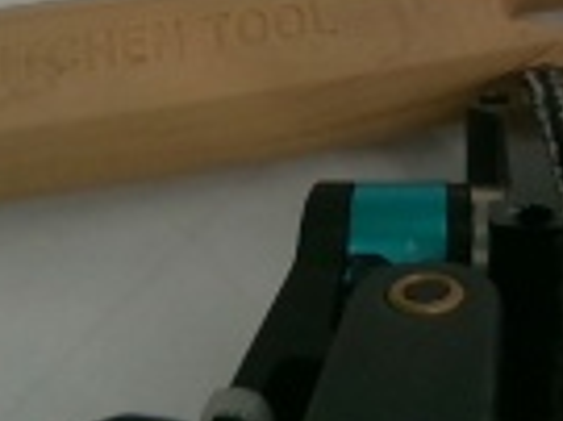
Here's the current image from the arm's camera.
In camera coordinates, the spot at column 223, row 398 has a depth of 7.0cm.
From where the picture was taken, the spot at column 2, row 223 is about 11.7cm away.
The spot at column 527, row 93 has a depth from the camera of 8.9cm.
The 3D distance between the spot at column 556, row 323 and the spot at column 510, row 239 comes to 0.8cm.
